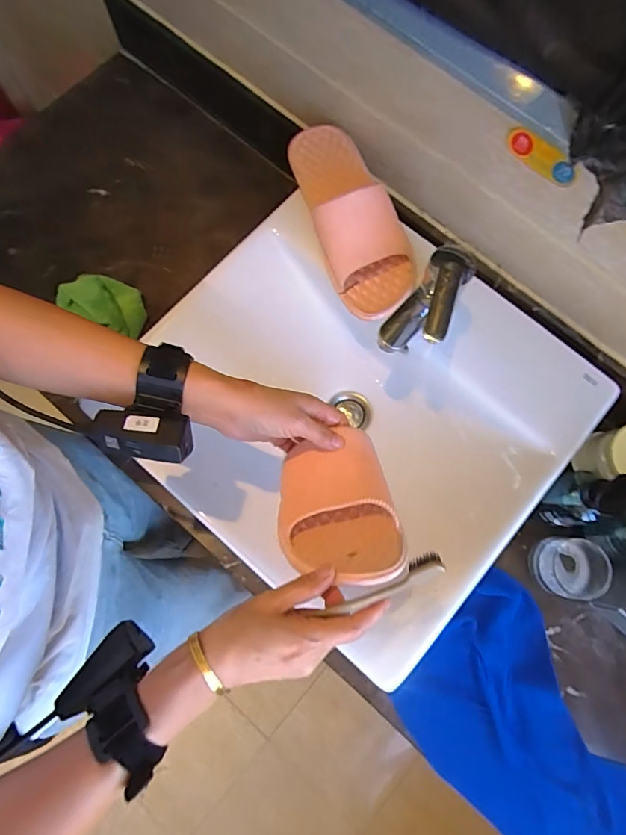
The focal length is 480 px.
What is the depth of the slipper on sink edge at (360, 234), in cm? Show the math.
Edges: (320, 124), (388, 313)
Real size ≈ 23.6 cm
Size in pixels = √((388 − 320)² + (313 − 124)²) = 201 px
Depth = focal length × real size / size in pixels = 480 × 23.6 / 201 = 56.4 cm
